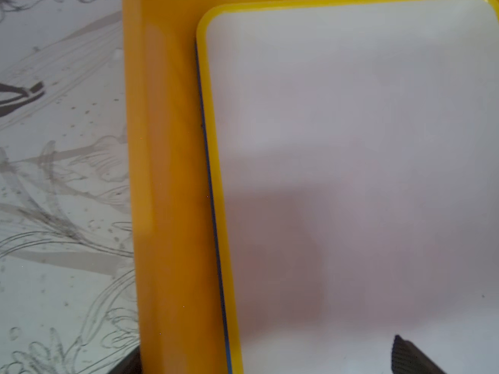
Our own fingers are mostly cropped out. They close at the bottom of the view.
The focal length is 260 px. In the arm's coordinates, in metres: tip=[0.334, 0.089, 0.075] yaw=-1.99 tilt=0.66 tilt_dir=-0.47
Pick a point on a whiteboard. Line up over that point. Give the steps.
Whiteboard: pixel (387, 228)
Where the gripper would land: (270, 323)
Offset right in the picture ≈ 0.074 m
Offset up in the picture ≈ 0.055 m
Picture right, in the arm's axes = (cos(yaw), sin(yaw)) = (cos(-1.99), sin(-1.99)) = (-0.407, -0.913)
Picture up, in the arm's axes = (-sin(yaw), cos(yaw)) = (0.913, -0.407)
Move = offset right × picture right + offset up × picture up = 0.074 × (-0.407, -0.913) + 0.055 × (0.913, -0.407) = (0.020, -0.090) m
New position = tip + move = (0.334, 0.089) + (0.020, -0.090) = (0.354, -0.001) m
Length of the move = √(0.020² + (-0.090)²) = 0.092 m
Lined up already (within 0.02 m)? 0.092 ≥ 0.02, so no
